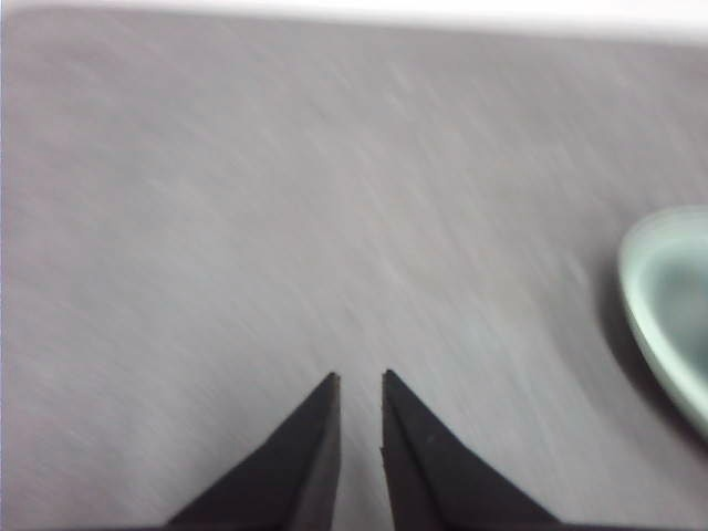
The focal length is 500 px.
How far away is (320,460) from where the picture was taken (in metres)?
0.090

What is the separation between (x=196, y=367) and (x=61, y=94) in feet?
1.071

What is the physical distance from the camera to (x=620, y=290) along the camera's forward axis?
1.016 feet

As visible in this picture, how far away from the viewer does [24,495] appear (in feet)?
0.617

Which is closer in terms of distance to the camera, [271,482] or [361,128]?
[271,482]

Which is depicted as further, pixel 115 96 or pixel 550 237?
pixel 115 96

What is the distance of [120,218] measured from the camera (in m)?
0.313

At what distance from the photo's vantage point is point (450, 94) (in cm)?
51.4

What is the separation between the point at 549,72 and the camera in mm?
586

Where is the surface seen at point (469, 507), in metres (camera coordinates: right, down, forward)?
(0.015, 0.033, 0.069)

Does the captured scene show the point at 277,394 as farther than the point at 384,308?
No

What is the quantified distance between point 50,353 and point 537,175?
13.86 inches

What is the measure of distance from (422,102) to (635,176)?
0.666 ft

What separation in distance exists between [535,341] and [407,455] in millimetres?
205

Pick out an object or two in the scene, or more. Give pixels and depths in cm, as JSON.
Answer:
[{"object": "plate", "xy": [669, 304], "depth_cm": 30.3}]

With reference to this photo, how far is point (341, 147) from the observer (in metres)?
0.410

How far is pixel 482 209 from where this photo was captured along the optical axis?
36.2 cm

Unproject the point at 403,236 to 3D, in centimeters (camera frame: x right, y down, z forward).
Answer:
(2.7, -2.0, 32.9)
